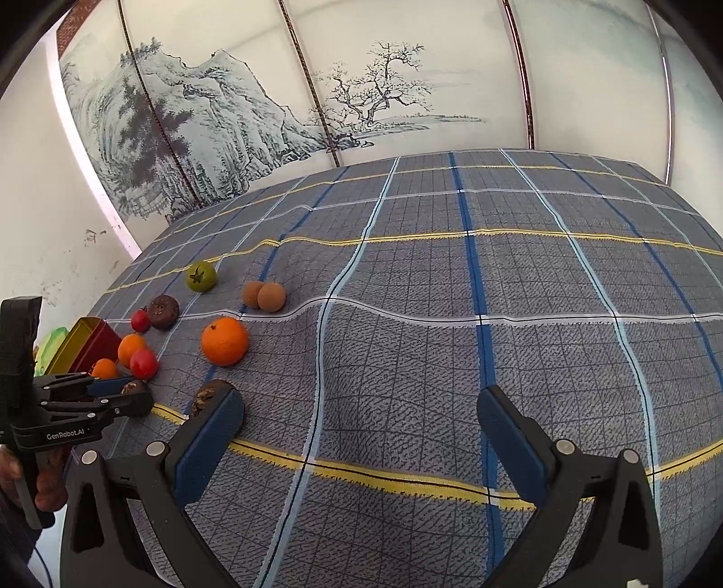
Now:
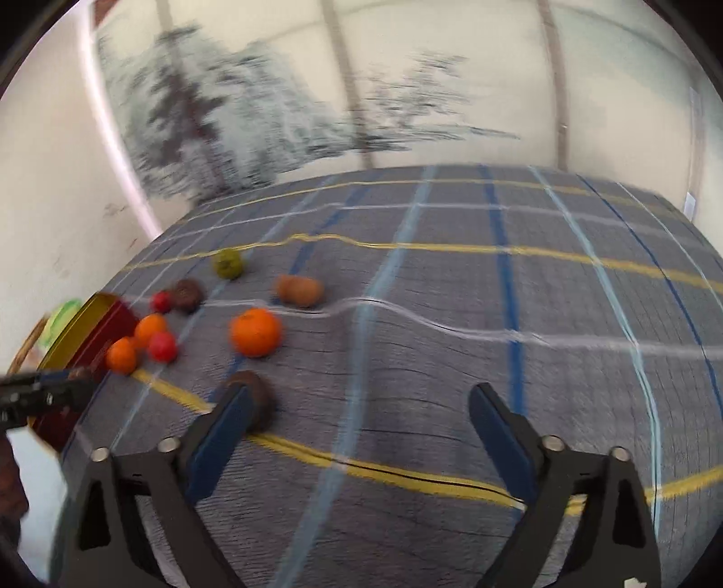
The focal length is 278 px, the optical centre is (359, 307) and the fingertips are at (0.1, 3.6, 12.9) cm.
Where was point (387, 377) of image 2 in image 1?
[350, 375]
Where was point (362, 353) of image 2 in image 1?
[325, 353]
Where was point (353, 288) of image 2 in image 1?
[317, 288]
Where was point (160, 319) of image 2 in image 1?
[140, 337]
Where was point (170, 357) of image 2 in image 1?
[150, 373]
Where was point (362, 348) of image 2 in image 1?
[325, 347]
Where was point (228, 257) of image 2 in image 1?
[200, 269]
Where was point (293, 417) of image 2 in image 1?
[264, 421]
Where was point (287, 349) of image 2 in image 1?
[255, 355]
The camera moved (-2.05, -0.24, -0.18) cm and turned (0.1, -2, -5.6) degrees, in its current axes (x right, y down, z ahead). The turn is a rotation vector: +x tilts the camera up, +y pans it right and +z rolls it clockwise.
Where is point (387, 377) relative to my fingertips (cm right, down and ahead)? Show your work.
Same point in image 1: (350, 375)
Lens distortion: small
With the camera's turn undone = (350, 375) rotated by (-0.1, 2, 5.6) degrees = (353, 375)
Parallax in x = 353 - 387 = -34 px
Pixels from centre = 353 - 359 = -6 px
Depth = (focal length * move right - pixels from centre * move ahead) / parallax = (278 * (-2.05) - (-6) * (-0.18)) / (-34) = (-569.9 - 1.08) / (-34) = -570.98 / (-34) = 16.8 cm
Right of the camera = (x - centre x) * depth / focal length = (387 - 359) * 16.8 / 278 = 1.7 cm
Down from the camera = (y - centre y) * depth / focal length = (377 - 307) * 16.8 / 278 = 4.2 cm
Offset = (right, down, depth) - fingertips = (1.7, 4.2, 16.8) - (0.1, 3.6, 12.9) = (1.6, 0.6, 3.9) cm
If I closed now, would that point be between the fingertips? no
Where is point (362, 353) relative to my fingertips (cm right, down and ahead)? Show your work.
Same point in image 1: (325, 353)
Lens distortion: small
With the camera's turn undone = (325, 353) rotated by (-0.1, 2, 5.6) degrees = (330, 350)
Parallax in x = 330 - 362 = -32 px
Pixels from centre = 330 - 359 = -29 px
Depth = (focal length * move right - pixels from centre * move ahead) / parallax = (278 * (-2.05) - (-29) * (-0.18)) / (-32) = (-569.9 - 5.22) / (-32) = -575.12 / (-32) = 18.0 cm
Right of the camera = (x - centre x) * depth / focal length = (362 - 359) * 18.0 / 278 = 0.2 cm
Down from the camera = (y - centre y) * depth / focal length = (353 - 307) * 18.0 / 278 = 3.0 cm
Offset = (right, down, depth) - fingertips = (0.2, 3.0, 18.0) - (0.1, 3.6, 12.9) = (0.1, -0.6, 5.1) cm
If I closed now, would that point be between the fingertips? no
